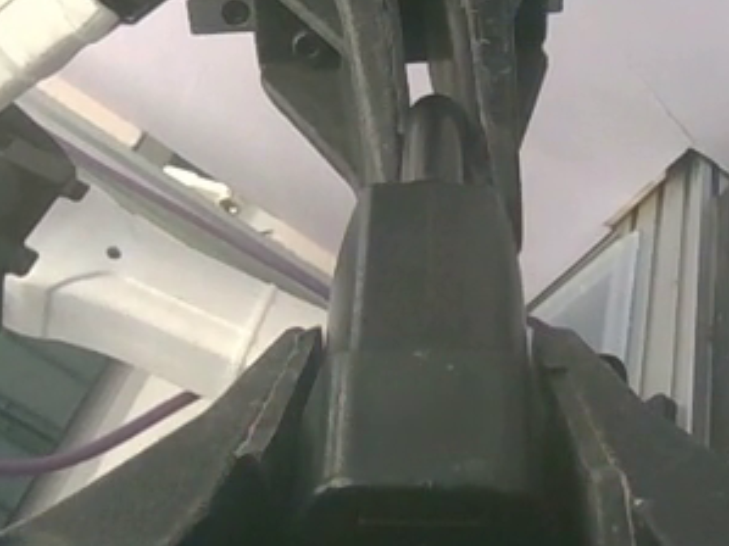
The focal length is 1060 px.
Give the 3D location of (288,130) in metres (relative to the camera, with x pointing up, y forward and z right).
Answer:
(0.111, 0.818, -0.057)

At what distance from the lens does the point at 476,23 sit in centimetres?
15.7

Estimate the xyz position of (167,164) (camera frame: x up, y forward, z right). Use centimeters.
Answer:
(8.9, 86.7, -15.8)

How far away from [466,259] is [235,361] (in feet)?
1.269

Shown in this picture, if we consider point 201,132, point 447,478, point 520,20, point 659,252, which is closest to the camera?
point 447,478

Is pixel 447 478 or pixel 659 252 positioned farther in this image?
pixel 659 252

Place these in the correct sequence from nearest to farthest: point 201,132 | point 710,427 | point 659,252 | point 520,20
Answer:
point 520,20, point 710,427, point 659,252, point 201,132

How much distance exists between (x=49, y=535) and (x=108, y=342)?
43.5 centimetres

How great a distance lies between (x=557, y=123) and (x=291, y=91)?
584 mm

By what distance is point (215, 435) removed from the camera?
10.2 cm

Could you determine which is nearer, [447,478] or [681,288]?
[447,478]

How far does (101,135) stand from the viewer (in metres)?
0.833

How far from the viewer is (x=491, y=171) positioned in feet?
0.491

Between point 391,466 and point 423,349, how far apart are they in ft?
0.055

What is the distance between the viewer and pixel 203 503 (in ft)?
0.278

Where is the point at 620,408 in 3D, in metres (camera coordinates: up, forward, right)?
(-0.014, 0.108, 0.026)

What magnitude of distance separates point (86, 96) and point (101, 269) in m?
0.398

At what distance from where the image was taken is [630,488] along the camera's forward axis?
8.6cm

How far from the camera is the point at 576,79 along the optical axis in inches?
28.79

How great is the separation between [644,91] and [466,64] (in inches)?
23.76

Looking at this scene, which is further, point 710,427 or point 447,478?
point 710,427

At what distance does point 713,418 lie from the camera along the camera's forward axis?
0.551m

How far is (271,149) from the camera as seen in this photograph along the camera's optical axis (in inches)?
32.87
